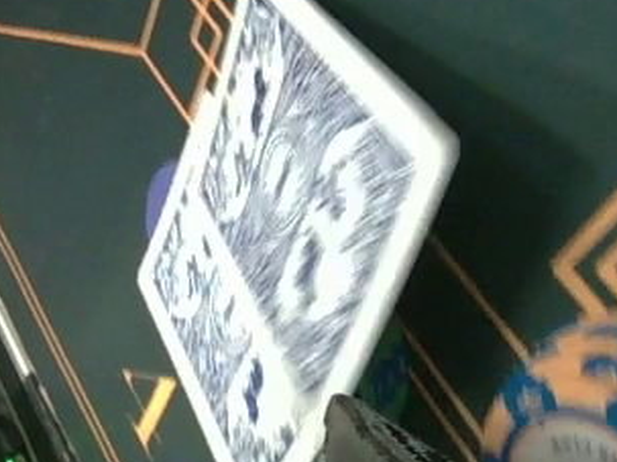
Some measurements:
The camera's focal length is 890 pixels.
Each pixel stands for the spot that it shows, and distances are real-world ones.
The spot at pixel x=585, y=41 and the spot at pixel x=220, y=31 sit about 9.5 centimetres from each other.
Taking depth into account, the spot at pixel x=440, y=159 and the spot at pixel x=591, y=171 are 2.2 centimetres apart.
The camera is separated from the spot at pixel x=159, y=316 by 22.8 centimetres.
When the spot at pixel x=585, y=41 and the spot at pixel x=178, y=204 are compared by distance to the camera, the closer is the spot at pixel x=585, y=41.
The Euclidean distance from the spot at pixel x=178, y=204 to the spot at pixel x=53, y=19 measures 10.1 centimetres.
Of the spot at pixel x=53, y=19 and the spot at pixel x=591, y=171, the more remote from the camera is the spot at pixel x=53, y=19.
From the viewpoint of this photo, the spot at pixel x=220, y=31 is 21.0 centimetres away.
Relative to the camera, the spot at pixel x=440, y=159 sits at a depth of 14.1 centimetres.
